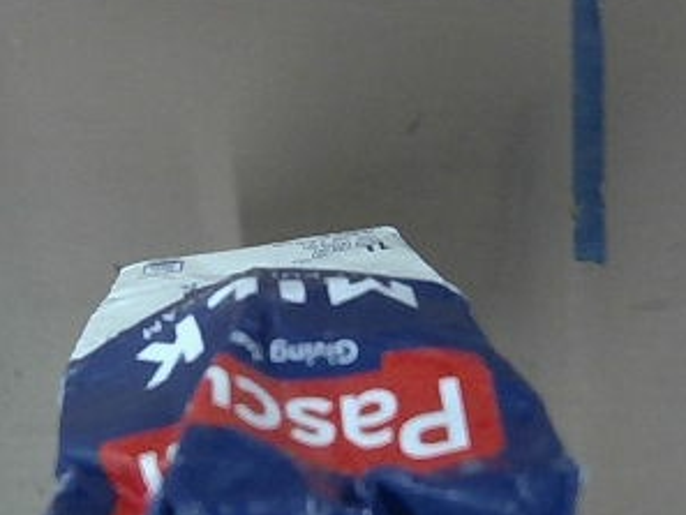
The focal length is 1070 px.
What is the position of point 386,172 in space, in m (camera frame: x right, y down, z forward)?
(0.014, -0.027, 0.346)

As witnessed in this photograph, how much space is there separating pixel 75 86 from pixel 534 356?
17.1 cm

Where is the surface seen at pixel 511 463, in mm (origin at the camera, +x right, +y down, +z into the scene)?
(20, 24, 126)

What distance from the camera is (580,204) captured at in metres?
0.351

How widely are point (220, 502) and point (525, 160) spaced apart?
0.247m

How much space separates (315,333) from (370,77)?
20.3cm

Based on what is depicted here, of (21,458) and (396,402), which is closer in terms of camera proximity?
(396,402)

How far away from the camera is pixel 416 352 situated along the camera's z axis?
0.146 metres

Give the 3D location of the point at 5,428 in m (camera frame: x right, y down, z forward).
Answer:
(-0.111, 0.056, 0.344)

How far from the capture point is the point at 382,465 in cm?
12.7

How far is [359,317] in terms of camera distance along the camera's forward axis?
157 millimetres

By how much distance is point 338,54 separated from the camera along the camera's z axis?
0.342 meters

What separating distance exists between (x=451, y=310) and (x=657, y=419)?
8.57 inches

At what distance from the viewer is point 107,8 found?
0.337m

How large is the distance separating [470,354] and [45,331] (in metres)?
0.227

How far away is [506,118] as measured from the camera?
13.68 inches

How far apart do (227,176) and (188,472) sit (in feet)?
0.742

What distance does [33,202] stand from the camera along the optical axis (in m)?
0.339

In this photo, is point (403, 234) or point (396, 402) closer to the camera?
point (396, 402)

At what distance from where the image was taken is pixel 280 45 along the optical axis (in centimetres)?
34.1

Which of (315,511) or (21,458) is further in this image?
(21,458)
